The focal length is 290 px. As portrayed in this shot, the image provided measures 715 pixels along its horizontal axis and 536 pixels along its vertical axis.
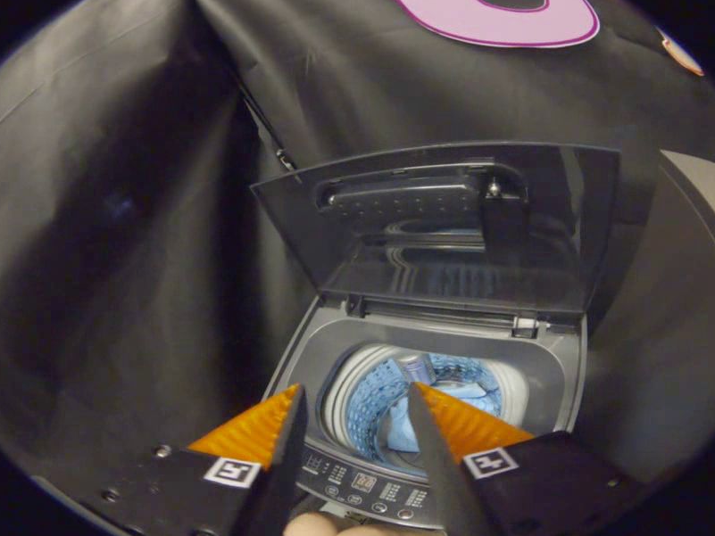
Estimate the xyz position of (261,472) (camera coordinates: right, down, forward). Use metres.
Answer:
(-0.029, 0.070, 0.063)

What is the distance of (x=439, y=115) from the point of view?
311mm

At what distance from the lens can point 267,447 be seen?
0.083 metres

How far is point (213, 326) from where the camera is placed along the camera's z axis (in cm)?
41.3

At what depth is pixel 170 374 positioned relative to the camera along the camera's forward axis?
1.110 feet

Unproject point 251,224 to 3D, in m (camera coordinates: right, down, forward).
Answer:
(-0.184, -0.087, 0.479)

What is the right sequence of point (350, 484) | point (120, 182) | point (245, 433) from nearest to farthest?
point (245, 433), point (350, 484), point (120, 182)

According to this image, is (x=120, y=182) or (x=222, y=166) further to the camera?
(x=222, y=166)

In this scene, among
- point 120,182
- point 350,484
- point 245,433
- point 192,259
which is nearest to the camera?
point 245,433

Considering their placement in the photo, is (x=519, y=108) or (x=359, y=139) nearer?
(x=519, y=108)

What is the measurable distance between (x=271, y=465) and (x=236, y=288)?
1.379 feet

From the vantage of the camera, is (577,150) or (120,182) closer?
(577,150)

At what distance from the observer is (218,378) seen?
40.0cm

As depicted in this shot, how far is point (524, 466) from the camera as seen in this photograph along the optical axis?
5.4 centimetres

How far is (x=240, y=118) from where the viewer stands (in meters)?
0.412

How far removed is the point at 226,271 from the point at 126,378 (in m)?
0.256

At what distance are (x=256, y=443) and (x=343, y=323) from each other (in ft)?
0.814

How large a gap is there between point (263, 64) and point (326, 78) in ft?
0.362

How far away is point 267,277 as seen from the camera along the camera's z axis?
50.4 centimetres

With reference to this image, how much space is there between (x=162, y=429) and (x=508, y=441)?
0.462 m

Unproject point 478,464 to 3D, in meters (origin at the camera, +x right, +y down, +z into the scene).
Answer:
(0.036, 0.066, 0.062)

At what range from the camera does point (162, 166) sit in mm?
335

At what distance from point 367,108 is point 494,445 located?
0.421 metres
